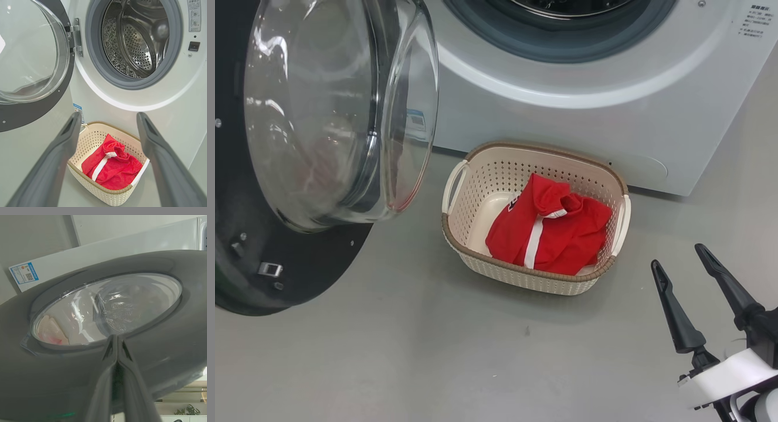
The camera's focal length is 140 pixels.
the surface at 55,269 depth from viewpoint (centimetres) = 50.5
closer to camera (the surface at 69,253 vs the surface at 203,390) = surface at 69,253
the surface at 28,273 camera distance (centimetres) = 53.4
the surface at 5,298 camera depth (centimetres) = 58.1
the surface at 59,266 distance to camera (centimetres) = 49.8
